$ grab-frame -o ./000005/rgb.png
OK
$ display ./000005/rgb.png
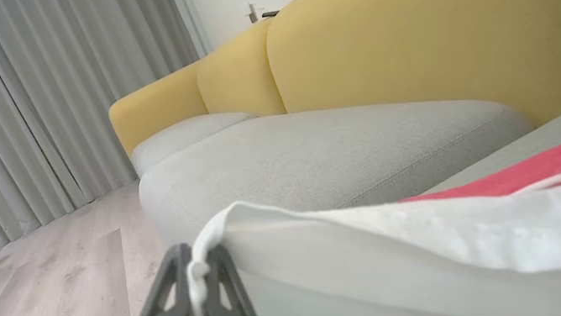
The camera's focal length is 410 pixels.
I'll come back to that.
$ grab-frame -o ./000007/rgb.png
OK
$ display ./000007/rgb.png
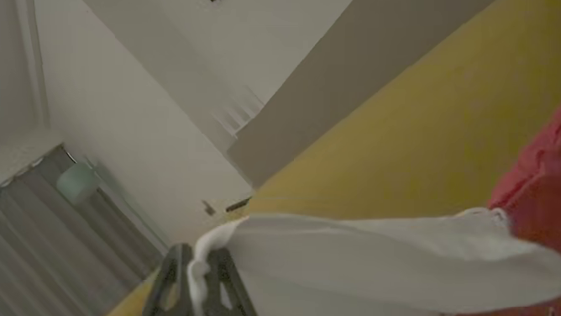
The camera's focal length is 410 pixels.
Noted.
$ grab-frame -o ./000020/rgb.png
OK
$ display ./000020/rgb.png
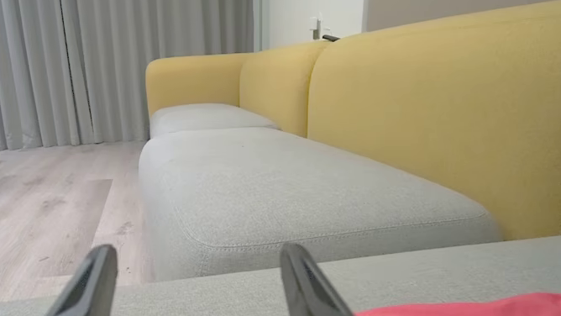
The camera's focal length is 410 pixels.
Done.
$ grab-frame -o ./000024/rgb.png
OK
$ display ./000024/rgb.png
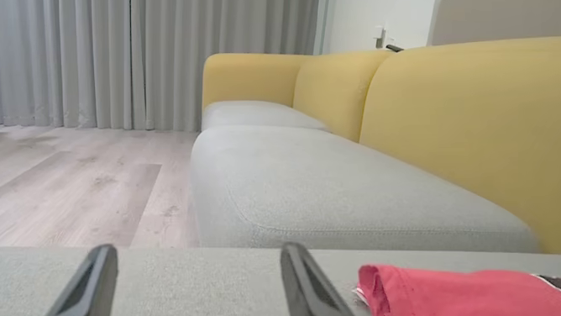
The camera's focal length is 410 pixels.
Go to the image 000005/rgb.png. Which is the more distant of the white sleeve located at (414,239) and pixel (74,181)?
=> Pixel (74,181)
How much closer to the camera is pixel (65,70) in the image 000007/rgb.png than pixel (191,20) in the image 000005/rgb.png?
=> 105.6 cm
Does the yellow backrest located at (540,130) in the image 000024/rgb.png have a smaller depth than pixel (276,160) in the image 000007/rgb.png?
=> Yes
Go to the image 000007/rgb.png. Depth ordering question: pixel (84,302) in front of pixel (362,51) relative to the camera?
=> No
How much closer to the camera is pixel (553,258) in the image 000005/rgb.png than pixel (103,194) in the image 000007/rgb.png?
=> 327.6 cm
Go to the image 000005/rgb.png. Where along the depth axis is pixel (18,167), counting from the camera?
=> About 313.2 cm
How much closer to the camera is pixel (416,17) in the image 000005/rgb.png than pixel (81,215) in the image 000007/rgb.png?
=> 226.5 cm
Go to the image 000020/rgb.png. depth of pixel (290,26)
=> About 284.4 cm
